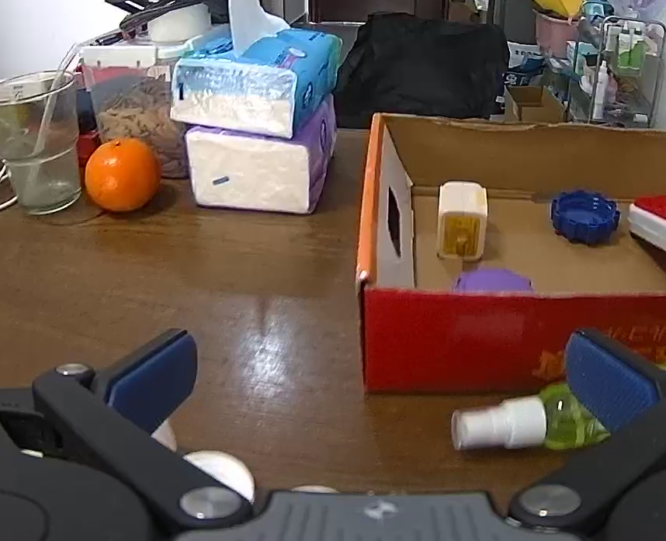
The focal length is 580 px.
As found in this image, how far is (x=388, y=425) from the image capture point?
0.284 meters

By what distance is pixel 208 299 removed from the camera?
371 mm

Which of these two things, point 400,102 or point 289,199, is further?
point 400,102

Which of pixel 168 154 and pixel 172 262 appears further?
pixel 168 154

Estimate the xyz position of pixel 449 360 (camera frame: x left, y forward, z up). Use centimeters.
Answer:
(-5.6, 28.0, -4.5)

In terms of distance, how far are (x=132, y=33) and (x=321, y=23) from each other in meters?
4.301

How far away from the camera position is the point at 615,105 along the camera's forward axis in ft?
5.967

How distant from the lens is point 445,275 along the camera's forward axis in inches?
15.11

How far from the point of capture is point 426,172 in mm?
465

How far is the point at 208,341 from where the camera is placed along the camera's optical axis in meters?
0.337

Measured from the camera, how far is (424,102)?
164.8 centimetres

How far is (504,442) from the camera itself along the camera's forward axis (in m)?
0.252

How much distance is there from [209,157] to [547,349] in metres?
0.290

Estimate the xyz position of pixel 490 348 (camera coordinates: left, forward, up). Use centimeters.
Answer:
(-7.5, 27.2, -3.9)

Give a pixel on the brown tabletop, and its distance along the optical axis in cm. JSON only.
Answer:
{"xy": [261, 317], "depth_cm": 35.6}

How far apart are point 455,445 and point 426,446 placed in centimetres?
1.8

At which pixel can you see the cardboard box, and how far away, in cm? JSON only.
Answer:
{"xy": [541, 340], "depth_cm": 26.7}

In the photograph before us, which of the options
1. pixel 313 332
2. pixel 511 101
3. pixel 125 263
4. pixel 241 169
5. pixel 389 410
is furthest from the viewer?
pixel 511 101

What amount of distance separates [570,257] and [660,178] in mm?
140
